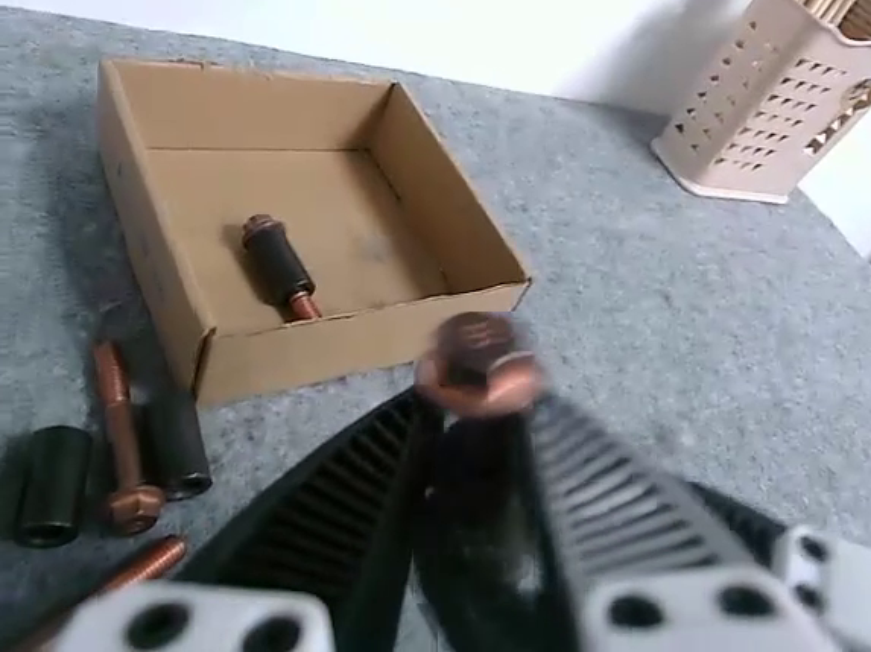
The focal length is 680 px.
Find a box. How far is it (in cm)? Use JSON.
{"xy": [365, 332], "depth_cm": 27.8}
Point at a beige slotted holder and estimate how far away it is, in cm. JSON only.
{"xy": [791, 90], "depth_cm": 53.8}
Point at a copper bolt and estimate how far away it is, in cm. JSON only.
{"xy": [478, 367], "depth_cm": 10.8}
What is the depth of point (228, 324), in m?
0.283
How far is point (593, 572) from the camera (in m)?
0.079
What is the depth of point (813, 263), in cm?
52.1
